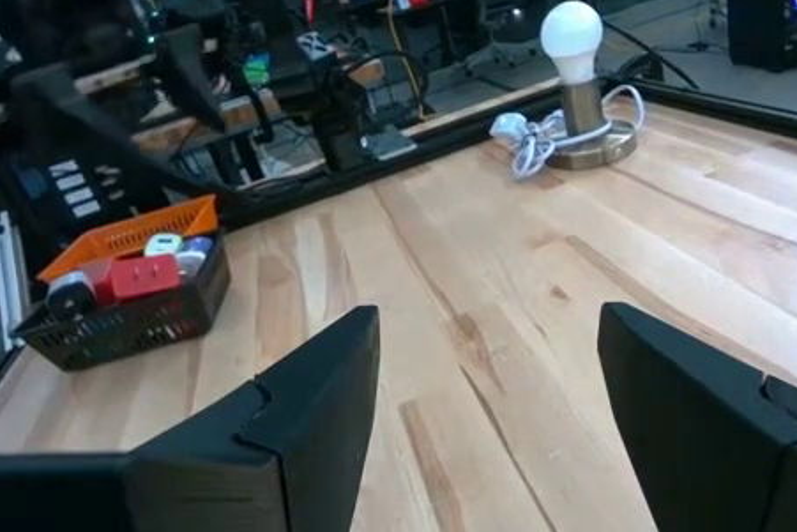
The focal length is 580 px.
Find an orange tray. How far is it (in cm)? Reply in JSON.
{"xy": [189, 218], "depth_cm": 62.4}
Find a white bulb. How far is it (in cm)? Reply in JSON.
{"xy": [575, 27], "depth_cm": 57.3}
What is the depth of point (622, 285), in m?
0.384
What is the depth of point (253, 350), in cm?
43.4
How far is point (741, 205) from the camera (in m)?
0.435
